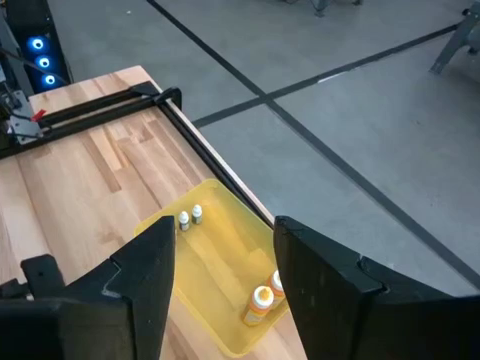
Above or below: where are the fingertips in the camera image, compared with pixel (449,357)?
above
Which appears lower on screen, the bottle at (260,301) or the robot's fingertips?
the bottle at (260,301)
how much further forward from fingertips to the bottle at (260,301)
25.8 cm
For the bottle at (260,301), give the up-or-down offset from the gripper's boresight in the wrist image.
down by 25.7 cm
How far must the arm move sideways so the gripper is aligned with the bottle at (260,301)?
right by 7.2 cm
